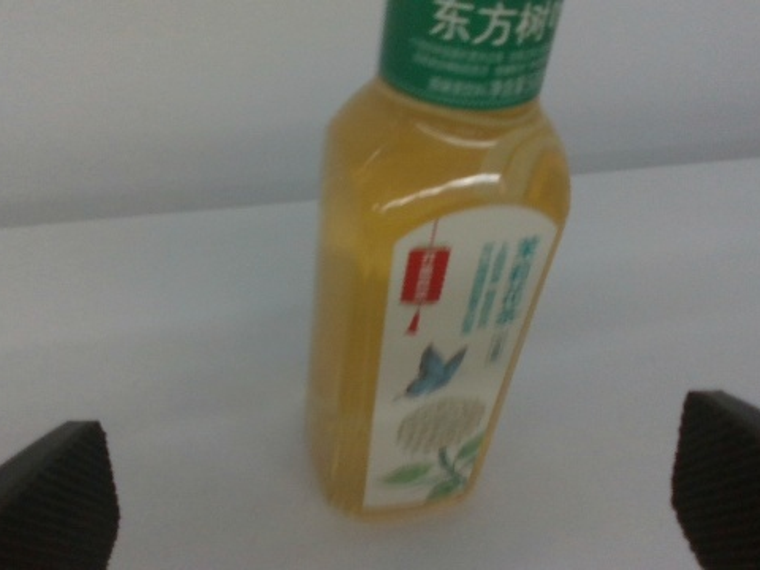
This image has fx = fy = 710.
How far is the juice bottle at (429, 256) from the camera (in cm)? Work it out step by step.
Actual size ≈ 6.2 cm
Opposite edges: (321, 249), (550, 264)
Size in pixels = √((550 − 321)² + (264 − 249)²) = 229 px
Distance from the camera = focal length × actual size / size in pixels = 710 × 6.2 / 229 = 19.2 cm
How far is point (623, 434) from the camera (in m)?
0.289
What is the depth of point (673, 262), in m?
0.376
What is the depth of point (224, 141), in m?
0.402
